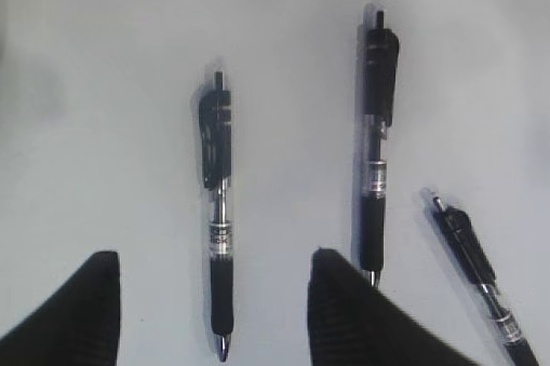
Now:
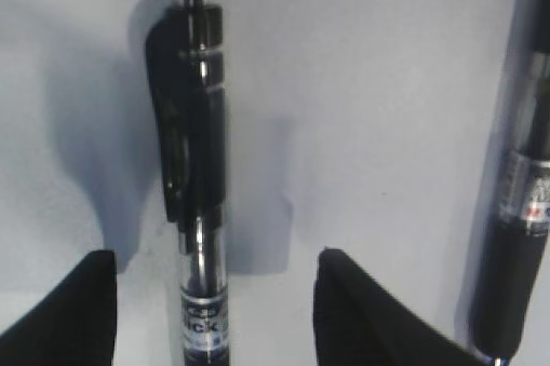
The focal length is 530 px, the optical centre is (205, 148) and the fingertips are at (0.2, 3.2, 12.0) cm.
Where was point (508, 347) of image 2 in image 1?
[378, 265]
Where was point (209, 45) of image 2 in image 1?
[225, 105]
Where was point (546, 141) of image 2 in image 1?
[375, 153]
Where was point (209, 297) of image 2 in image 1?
[223, 223]
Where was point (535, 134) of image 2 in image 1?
[371, 151]
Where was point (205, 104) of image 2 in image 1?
[223, 129]
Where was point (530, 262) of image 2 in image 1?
[378, 213]
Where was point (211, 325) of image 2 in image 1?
[224, 239]
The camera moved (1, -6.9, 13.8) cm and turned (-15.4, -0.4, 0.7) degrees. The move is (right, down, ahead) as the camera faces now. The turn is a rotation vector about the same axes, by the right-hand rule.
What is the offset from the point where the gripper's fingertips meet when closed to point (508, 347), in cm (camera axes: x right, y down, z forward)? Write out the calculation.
In image 1: (378, 265)
Lens distortion: small
With the camera's turn undone = (378, 265) rotated by (15.4, 0.4, -0.7) degrees = (379, 119)
Shift in y = 119 - 347 = -228 px
Pixels from centre = 119 - 148 = -29 px
Depth = (focal length × move down - pixels from centre × move ahead) / shift = (530 × (-6.9) - (-29) × 13.8) / (-228) = (-3657 - (-400.2)) / (-228) = -3256.8 / (-228) = 14.3 cm
Right of the camera = (x - centre x) × depth / focal length = (508 - 205) × 14.3 / 530 = 8.2 cm
Down from the camera = (y - centre y) × depth / focal length = (347 - 148) × 14.3 / 530 = 5.4 cm
Offset = (right, down, depth) - fingertips = (8.2, 5.4, 14.3) - (0.2, 3.2, 12.0) = (8.0, 2.2, 2.3) cm
Between the fingers? no
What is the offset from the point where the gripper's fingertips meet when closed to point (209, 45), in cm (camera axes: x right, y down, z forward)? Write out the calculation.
In image 1: (225, 105)
Lens distortion: small
With the camera's turn undone = (225, 105) rotated by (15.4, 0.4, -0.7) degrees = (229, -46)
Shift in y = -46 - 45 = -91 px
Pixels from centre = -46 - 148 = -194 px
Depth = (focal length × move down - pixels from centre × move ahead) / shift = (530 × (-6.9) - (-194) × 13.8) / (-91) = (-3657 - (-2677.2)) / (-91) = -979.8 / (-91) = 10.8 cm
Right of the camera = (x - centre x) × depth / focal length = (209 - 205) × 10.8 / 530 = 0.1 cm
Down from the camera = (y - centre y) × depth / focal length = (45 - 148) × 10.8 / 530 = -2.1 cm
Offset = (right, down, depth) - fingertips = (0.1, -2.1, 10.8) - (0.2, 3.2, 12.0) = (-0.1, -5.3, -1.2) cm
Between the fingers? no
